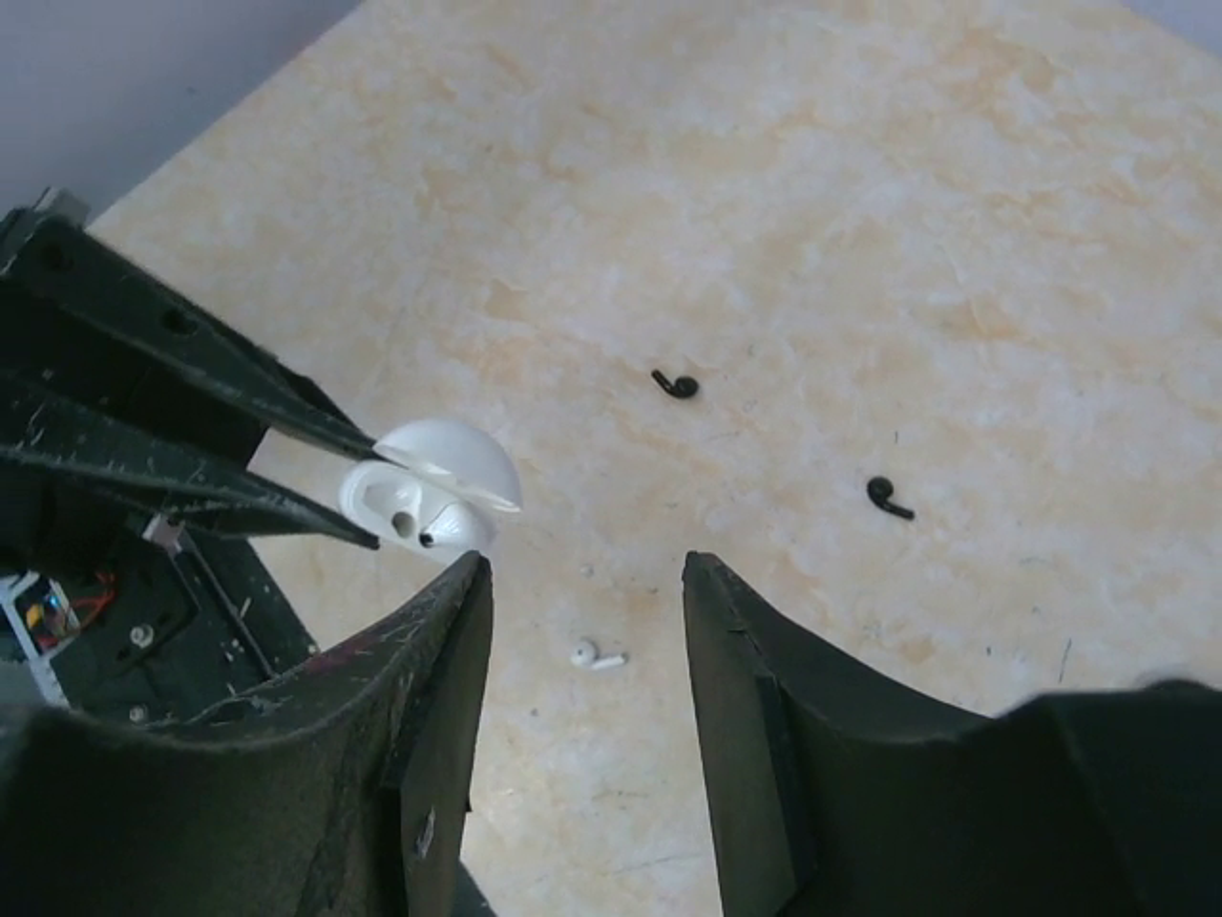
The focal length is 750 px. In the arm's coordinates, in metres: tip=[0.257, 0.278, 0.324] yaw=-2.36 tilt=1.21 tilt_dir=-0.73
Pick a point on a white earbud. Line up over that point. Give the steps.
White earbud: at (598, 658)
Spot straight below the gripper: (679, 672)
Gap right in the picture: about -0.048 m
Gap up in the picture: about 0.008 m
Picture right, in the arm's axes = (cos(yaw), sin(yaw)) = (cos(-2.36), sin(-2.36)) = (-0.710, -0.704)
Picture up, in the arm's axes = (-sin(yaw), cos(yaw)) = (0.704, -0.710)
Move = gap right * picture right + gap up * picture up = -0.048 * (-0.710, -0.704) + 0.008 * (0.704, -0.710) = (0.040, 0.028) m
Target = tip + move = (0.257, 0.278) + (0.040, 0.028) = (0.297, 0.306) m
Distance to move = sqrt(0.040^2 + 0.028^2) = 0.049 m
Already lined up (within 0.02 m)? 0.049 >= 0.02, so no
